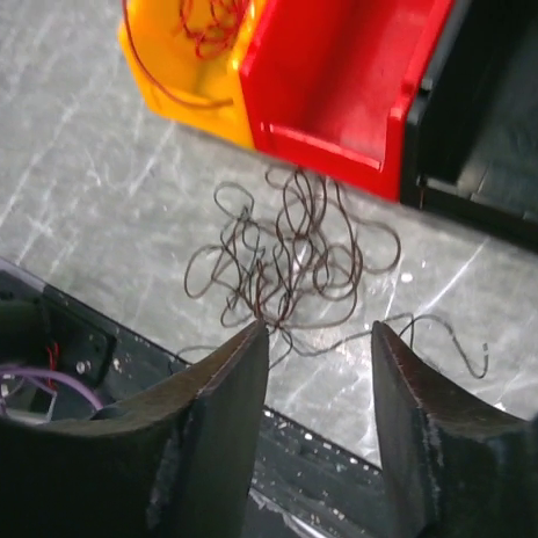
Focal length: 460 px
### Which is nearer to the fingertips of the gripper, the red tray at pixel column 332, row 70 or the yellow bin at pixel column 205, row 84? Format: JSON
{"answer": "red tray"}

